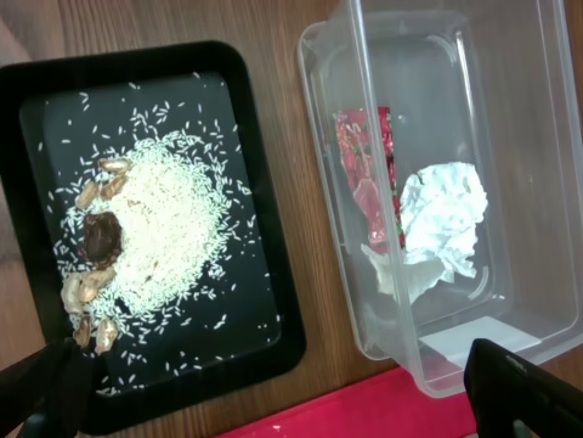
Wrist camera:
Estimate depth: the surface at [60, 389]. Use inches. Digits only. 3.2
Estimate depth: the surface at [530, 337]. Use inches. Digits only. 13.2
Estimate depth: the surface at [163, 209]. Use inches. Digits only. 12.8
